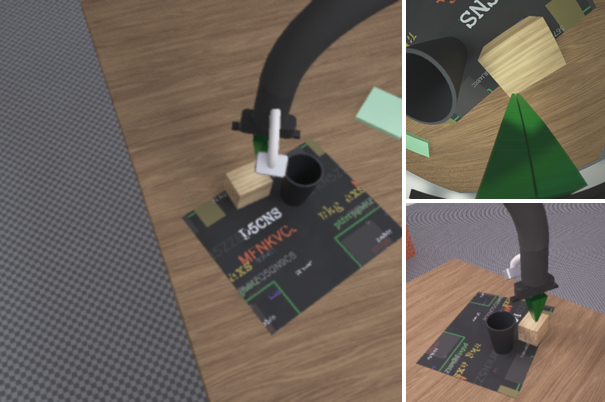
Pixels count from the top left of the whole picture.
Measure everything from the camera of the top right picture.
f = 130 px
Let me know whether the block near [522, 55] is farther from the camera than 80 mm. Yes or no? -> Yes.
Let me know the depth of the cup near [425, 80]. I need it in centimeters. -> 12.0 cm.
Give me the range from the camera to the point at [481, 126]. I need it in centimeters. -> 23.1 cm.
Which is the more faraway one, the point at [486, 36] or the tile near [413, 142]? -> The tile near [413, 142].
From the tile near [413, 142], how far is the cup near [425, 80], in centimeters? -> 24.6 cm.
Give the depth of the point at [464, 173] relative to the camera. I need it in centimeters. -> 39.7 cm.
